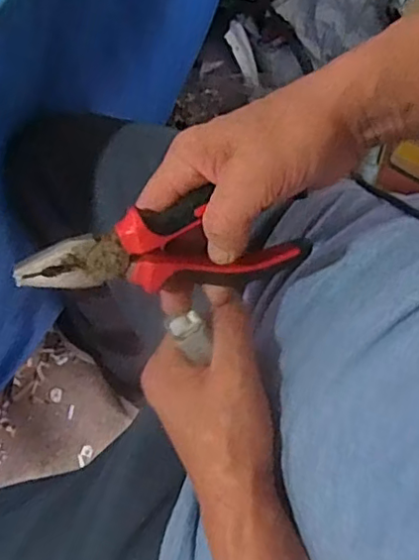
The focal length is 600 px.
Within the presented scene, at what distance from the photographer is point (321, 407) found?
0.30 meters

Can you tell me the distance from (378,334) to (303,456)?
0.238 feet

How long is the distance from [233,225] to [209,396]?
0.308ft

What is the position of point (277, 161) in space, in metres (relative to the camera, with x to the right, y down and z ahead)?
(0.032, -0.057, 0.279)

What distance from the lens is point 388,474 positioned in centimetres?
26.6

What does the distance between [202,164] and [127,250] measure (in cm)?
5.9

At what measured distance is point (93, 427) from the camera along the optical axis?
934 mm

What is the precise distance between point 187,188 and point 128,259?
48 millimetres

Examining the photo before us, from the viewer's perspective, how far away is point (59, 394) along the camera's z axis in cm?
94.4

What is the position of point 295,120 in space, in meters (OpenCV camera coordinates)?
(0.041, -0.077, 0.282)

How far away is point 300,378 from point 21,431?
0.71 m

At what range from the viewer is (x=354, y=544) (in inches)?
10.88

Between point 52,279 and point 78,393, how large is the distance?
679mm

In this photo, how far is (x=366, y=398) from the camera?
0.931 feet

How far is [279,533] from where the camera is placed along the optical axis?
308 mm

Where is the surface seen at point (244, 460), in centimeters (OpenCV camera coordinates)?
(1.8, 9.1, 31.4)

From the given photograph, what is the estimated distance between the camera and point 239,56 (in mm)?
1005

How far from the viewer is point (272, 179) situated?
283 millimetres
